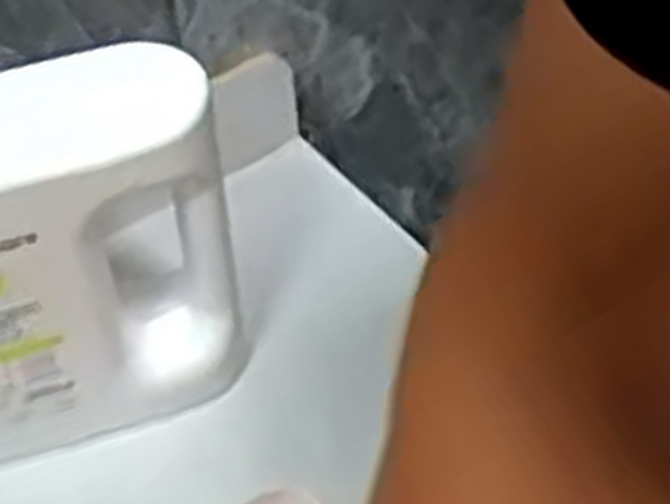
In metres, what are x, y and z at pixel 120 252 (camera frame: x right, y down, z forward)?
(-0.102, 0.000, 0.630)

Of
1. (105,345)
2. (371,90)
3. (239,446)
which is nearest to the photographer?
(105,345)

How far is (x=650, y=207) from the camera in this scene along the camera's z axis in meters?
0.29

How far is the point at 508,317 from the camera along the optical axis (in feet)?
0.99

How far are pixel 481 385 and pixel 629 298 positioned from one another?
39mm

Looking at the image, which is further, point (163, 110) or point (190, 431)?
point (190, 431)

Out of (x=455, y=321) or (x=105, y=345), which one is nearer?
(x=455, y=321)

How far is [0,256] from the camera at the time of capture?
1.529ft

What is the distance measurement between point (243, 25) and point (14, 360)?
21.3cm

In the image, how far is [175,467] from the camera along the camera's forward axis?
563 millimetres

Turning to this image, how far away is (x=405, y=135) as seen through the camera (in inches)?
30.60

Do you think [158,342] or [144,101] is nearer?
[144,101]

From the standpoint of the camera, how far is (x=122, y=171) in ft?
1.51

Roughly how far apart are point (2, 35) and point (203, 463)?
19.8 cm

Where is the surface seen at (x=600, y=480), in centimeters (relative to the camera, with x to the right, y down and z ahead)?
(6.2, 5.4, 31.8)

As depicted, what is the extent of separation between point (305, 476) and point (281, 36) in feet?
0.71

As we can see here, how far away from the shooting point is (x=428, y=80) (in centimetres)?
76.3

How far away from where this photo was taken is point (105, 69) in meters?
0.48

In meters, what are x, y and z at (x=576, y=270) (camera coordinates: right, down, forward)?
(0.053, 0.004, 0.298)

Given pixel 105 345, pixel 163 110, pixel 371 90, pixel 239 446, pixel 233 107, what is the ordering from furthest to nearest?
pixel 371 90 > pixel 233 107 > pixel 239 446 > pixel 105 345 > pixel 163 110

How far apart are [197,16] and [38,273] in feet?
0.61

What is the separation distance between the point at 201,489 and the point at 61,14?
210mm

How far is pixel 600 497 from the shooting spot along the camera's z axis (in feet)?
1.04
